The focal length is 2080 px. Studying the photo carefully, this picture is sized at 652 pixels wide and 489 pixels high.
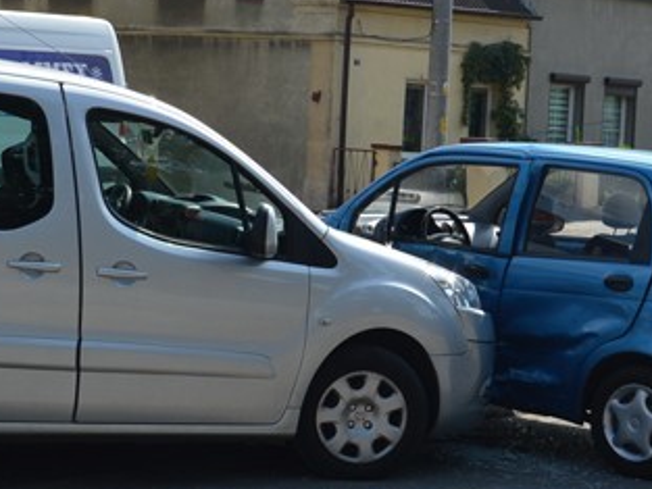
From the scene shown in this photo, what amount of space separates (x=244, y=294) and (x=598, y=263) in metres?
2.02

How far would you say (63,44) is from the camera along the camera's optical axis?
15.5m

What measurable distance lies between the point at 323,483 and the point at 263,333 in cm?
78

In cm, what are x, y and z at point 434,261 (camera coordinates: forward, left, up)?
(1087, -56, -9)

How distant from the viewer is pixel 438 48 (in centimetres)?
2409

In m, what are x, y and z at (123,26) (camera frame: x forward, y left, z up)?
(36.09, 3.51, 3.80)

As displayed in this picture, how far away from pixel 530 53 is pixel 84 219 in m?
28.4

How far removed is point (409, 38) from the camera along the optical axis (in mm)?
34071

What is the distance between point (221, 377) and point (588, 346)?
2.02 metres

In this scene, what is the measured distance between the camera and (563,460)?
1041cm

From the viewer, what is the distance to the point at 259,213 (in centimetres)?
911

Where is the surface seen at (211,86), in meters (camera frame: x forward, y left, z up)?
(34.84, 1.92, 2.65)

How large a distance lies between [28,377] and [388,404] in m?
1.79

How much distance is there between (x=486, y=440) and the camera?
10947mm

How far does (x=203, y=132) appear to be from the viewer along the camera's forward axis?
364 inches

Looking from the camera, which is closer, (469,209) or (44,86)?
(44,86)

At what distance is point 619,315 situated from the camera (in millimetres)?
10074

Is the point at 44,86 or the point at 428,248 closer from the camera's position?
the point at 44,86

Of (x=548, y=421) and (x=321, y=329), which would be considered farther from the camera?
(x=548, y=421)

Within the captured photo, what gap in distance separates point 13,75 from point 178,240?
101 centimetres

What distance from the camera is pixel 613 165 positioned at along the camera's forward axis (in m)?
10.3
